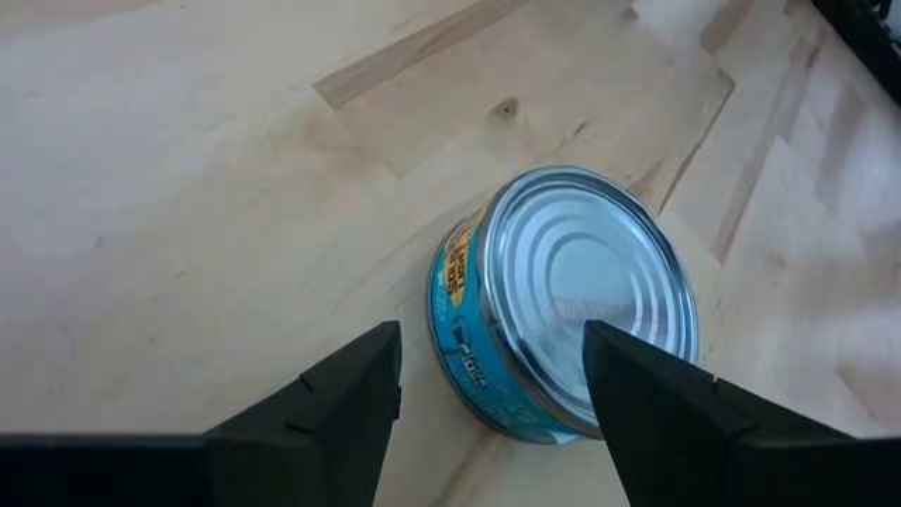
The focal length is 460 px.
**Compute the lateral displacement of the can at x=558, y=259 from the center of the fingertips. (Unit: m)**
Right by 0.019 metres

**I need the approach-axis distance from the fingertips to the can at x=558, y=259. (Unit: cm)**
2.5 centimetres

